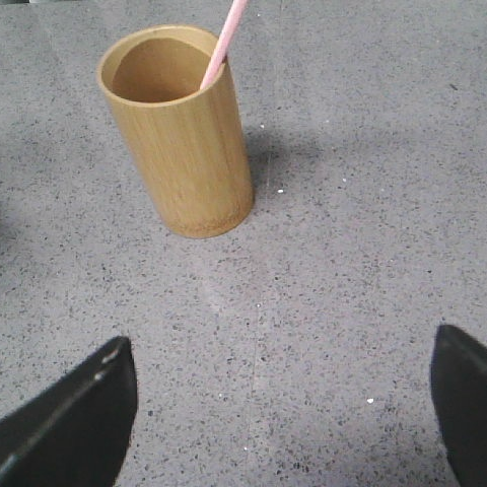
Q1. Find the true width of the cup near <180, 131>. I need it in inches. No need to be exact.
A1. 3 inches

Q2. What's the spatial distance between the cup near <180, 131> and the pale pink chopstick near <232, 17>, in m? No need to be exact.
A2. 0.07 metres

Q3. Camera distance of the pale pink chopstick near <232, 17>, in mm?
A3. 274 millimetres

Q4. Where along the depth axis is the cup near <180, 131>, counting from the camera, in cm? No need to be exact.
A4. 29 centimetres

